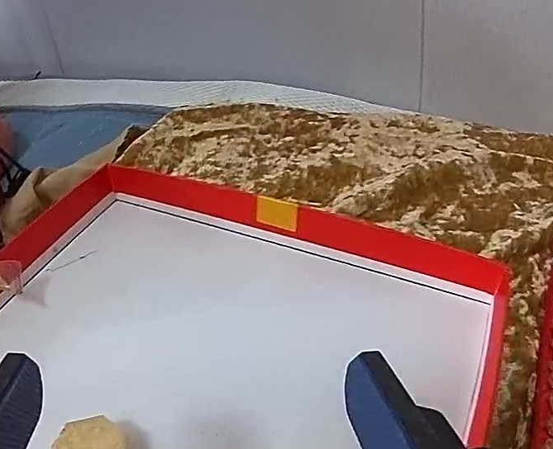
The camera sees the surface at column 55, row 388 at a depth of 222 mm.
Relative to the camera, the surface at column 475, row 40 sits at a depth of 363 mm.
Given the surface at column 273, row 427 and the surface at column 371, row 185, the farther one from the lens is the surface at column 371, row 185.
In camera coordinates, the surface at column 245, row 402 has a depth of 221 mm.
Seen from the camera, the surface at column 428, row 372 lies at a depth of 232 mm.
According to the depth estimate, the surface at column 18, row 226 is 295 mm from the camera.
